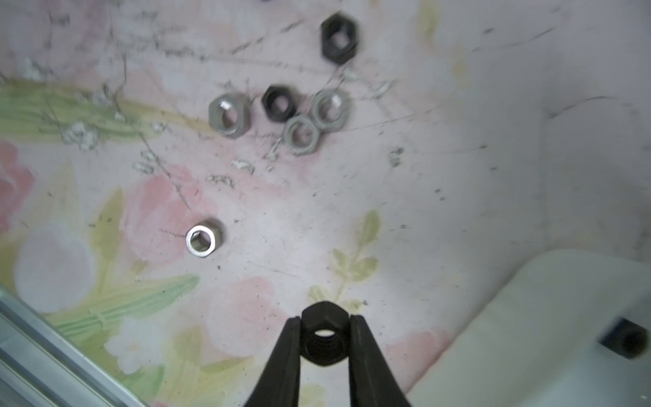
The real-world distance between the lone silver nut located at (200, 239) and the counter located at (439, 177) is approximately 0.177 m.
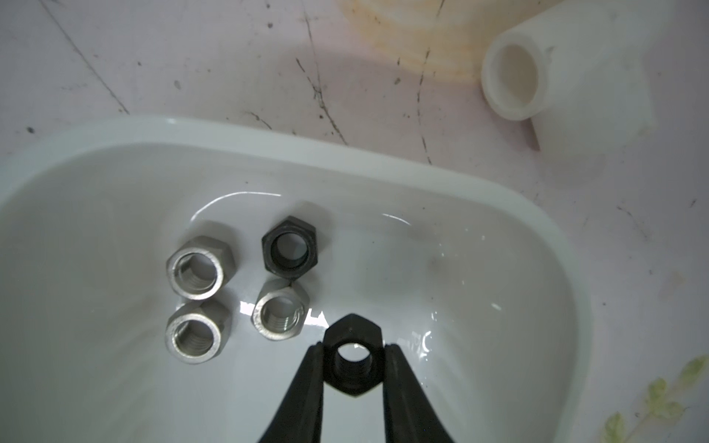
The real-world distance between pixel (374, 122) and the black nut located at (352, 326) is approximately 0.086 m.
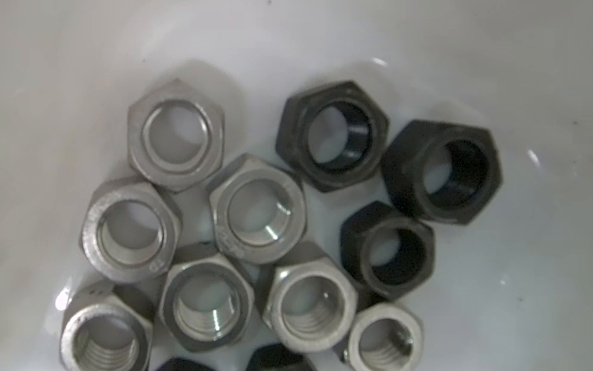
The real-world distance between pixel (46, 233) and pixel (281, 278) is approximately 0.066 m.
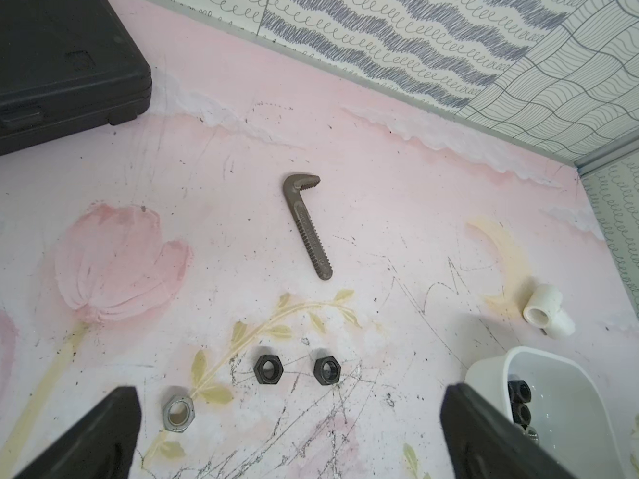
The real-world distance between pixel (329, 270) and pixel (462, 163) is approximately 0.384 m.
